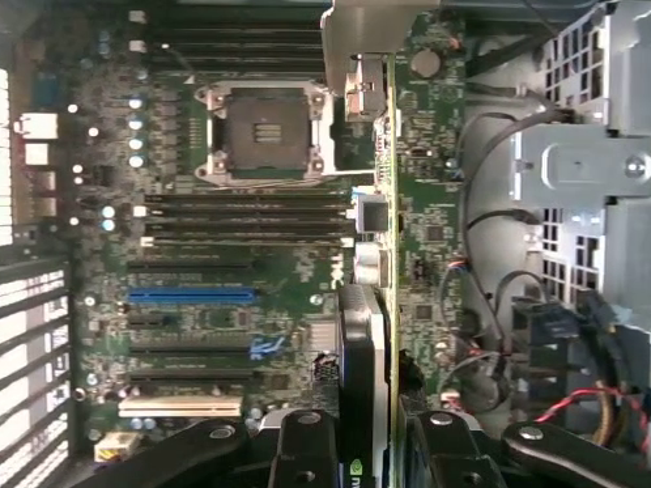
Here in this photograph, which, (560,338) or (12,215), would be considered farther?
(12,215)

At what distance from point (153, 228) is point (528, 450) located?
1.052 feet

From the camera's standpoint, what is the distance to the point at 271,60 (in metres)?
0.365

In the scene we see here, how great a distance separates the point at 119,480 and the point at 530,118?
11.25 inches

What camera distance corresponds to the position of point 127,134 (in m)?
0.371

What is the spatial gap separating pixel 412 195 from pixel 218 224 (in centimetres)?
14.2

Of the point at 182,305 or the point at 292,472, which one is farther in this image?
the point at 182,305

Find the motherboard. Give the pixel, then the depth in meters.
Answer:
[254, 234], 0.373 meters

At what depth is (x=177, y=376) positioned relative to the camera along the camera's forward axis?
38.3cm

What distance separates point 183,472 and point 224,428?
0.015 meters

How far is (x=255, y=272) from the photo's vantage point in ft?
1.242

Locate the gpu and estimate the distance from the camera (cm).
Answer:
[383,297], 14.6 cm

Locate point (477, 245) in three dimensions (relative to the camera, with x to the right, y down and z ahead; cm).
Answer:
(11.6, 0.1, 38.8)

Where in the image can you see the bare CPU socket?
(264, 131)

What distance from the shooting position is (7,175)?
335mm

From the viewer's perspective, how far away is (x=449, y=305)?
0.381 meters

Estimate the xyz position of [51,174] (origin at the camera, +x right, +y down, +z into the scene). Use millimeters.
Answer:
(-188, -48, 356)

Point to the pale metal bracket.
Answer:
[365, 9]

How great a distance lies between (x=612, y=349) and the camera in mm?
295

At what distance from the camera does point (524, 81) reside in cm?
38.5

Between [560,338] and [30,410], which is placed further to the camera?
[30,410]
